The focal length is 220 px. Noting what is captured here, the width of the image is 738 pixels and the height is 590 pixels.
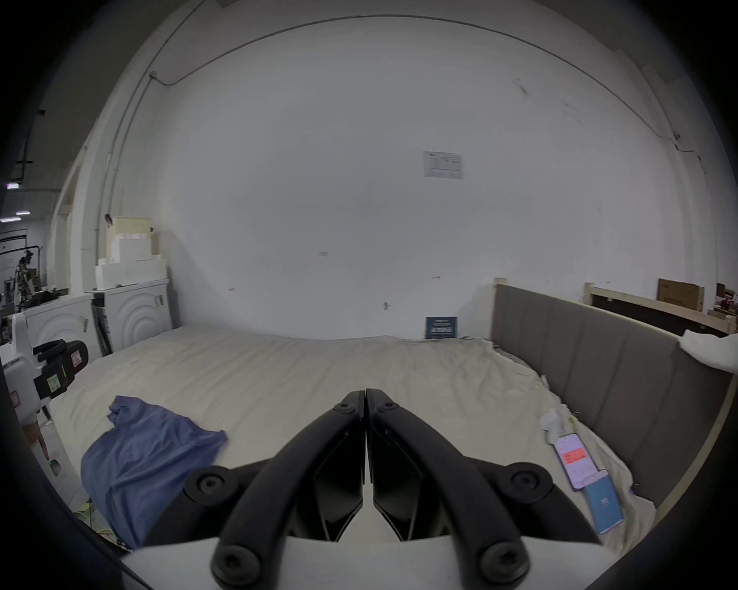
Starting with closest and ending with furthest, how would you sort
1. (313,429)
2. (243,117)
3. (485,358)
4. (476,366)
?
(313,429), (476,366), (485,358), (243,117)

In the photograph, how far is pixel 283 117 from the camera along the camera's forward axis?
1055 mm

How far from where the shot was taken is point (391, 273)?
115.7 centimetres

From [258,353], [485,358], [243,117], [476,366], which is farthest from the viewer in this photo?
[243,117]

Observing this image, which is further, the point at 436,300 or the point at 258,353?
the point at 436,300

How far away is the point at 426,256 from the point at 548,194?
932 millimetres

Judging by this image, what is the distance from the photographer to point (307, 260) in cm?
118.4

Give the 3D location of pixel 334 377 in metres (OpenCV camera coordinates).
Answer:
(-0.124, 0.292, 0.744)

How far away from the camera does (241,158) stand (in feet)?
3.66

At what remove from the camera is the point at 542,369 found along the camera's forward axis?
56.3cm

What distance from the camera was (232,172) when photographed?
1.14 metres

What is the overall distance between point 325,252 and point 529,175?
4.327 feet

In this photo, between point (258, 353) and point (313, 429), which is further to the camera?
point (258, 353)

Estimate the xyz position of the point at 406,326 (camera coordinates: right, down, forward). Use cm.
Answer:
(20.3, 17.0, 118.8)

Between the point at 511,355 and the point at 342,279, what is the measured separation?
0.90m

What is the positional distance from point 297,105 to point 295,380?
5.147 feet

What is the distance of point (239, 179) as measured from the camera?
1140 millimetres

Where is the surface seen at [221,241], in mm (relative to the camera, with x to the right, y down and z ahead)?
(-961, -348, 1213)

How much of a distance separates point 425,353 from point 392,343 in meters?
0.20

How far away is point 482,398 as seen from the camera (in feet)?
1.83

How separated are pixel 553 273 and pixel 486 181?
69.5 centimetres

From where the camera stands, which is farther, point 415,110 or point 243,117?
point 243,117

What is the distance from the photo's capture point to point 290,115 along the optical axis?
1.05 metres
